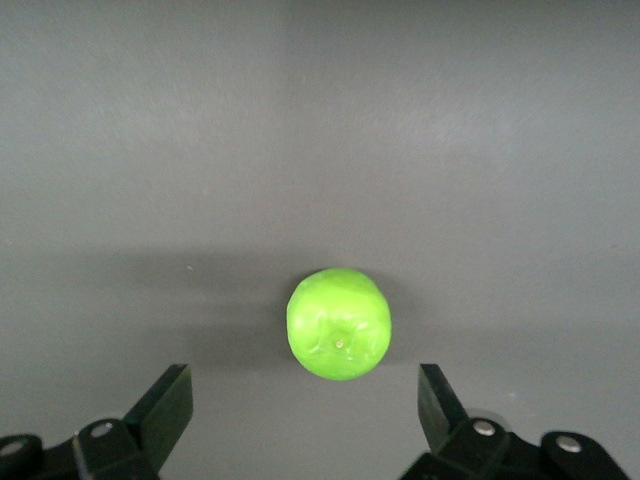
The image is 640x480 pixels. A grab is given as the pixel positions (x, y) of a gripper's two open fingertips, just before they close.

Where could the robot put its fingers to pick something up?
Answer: [[277, 323], [399, 316]]

